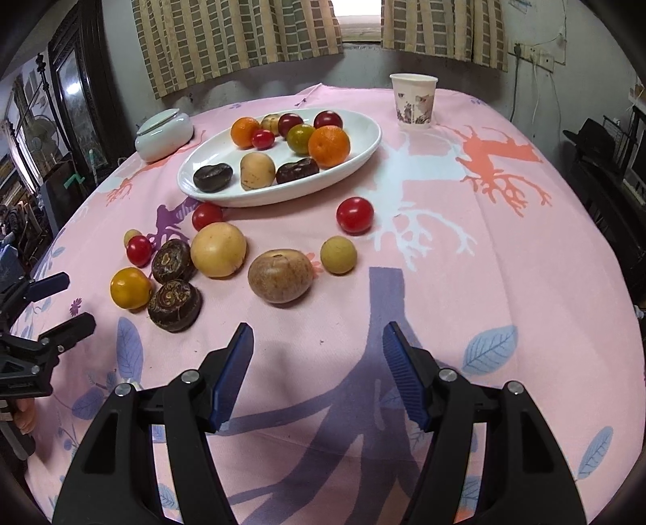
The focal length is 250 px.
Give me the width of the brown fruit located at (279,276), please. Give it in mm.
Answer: About 42 millimetres.
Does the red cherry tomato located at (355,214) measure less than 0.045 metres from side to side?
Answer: Yes.
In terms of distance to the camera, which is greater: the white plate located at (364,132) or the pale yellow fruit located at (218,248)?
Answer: The white plate.
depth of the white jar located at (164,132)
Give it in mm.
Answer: About 375 millimetres.
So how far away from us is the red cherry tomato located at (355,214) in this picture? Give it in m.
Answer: About 0.185 metres.
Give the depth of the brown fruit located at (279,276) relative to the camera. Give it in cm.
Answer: About 14.4 centimetres.
